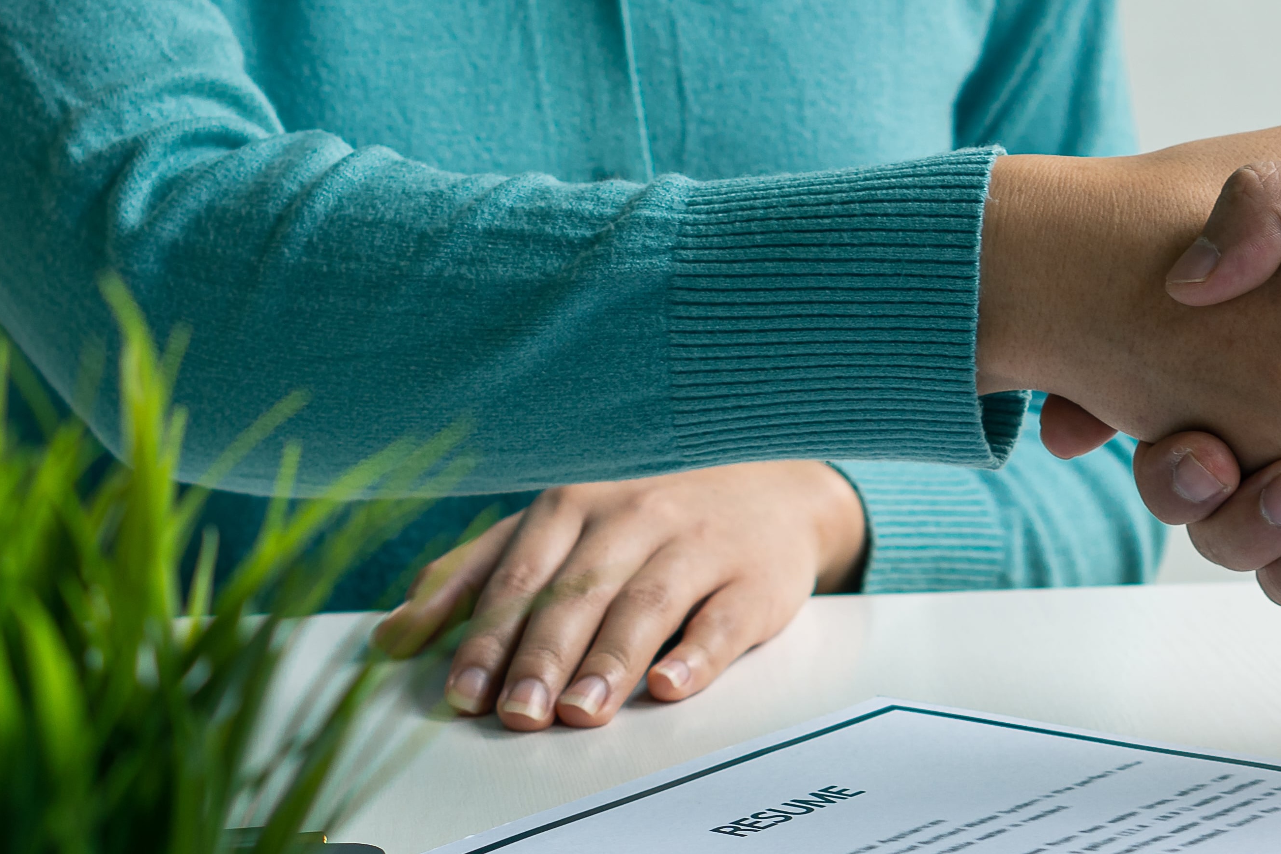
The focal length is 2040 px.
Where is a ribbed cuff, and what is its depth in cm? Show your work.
Pixel: (836, 317)
Edge pixels: (668, 343), (979, 294)
Span in the image = √((979 − 668)² + (343 − 294)²) = 315 px
Actual span ≈ 7.8 cm
Depth = focal length × actual span ÷ span in the image = 2040 × 7.8 ÷ 315 = 50.5 cm
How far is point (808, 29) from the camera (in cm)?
78.2
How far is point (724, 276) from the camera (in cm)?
50.4
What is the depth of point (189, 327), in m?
0.531
